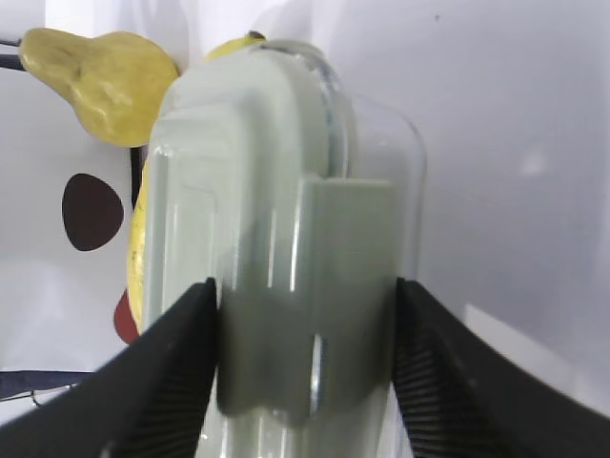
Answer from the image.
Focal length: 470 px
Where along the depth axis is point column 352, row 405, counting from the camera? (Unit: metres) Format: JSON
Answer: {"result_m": 0.100}
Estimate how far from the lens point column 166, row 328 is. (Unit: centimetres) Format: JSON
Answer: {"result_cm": 9.2}
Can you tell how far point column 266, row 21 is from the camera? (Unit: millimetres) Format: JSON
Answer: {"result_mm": 219}
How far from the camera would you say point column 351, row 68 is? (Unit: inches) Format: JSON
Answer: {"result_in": 6.7}
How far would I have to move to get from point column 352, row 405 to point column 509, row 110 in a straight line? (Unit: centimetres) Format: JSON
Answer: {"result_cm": 8.2}
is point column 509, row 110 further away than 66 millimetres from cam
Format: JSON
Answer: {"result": true}
